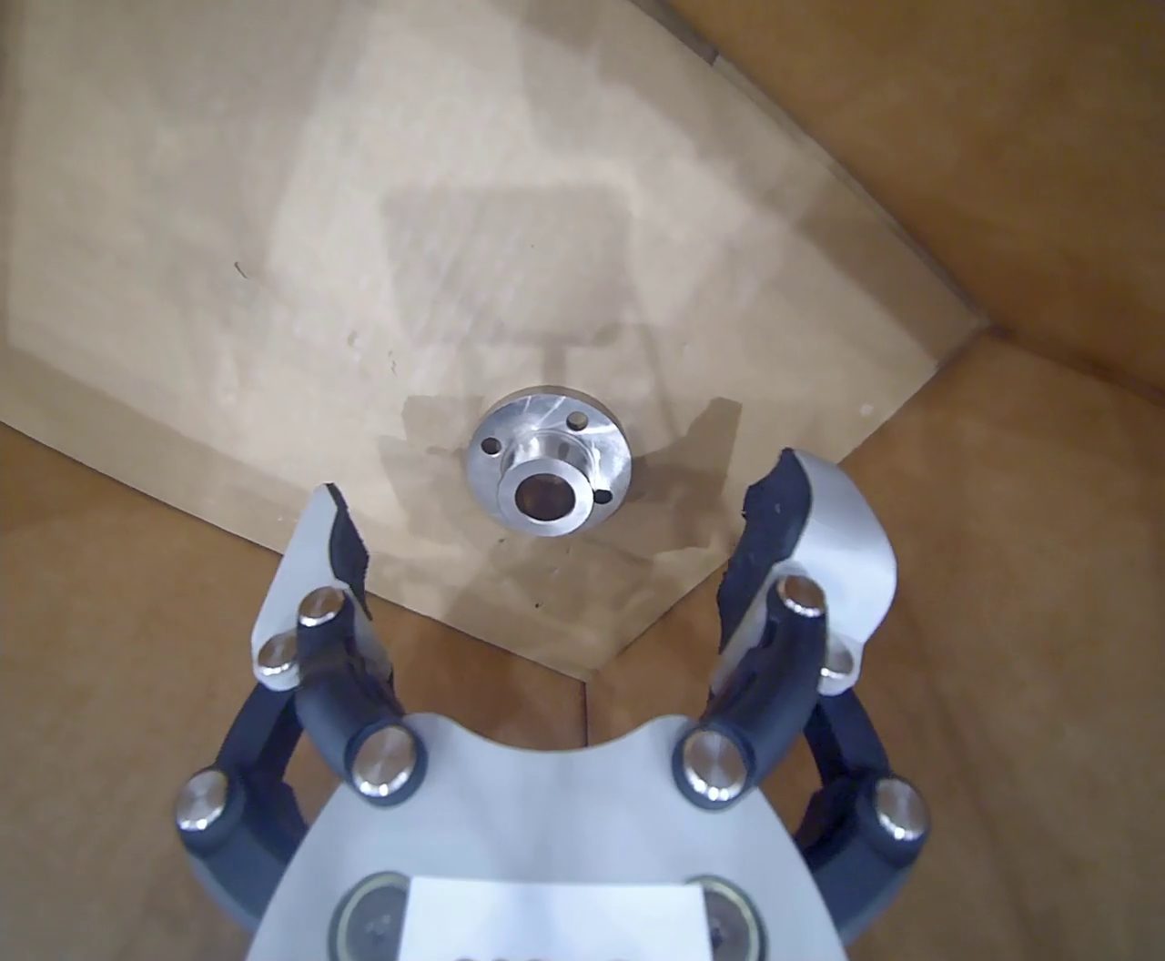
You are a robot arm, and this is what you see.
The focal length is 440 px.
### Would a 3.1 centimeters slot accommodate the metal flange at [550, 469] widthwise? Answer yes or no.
no

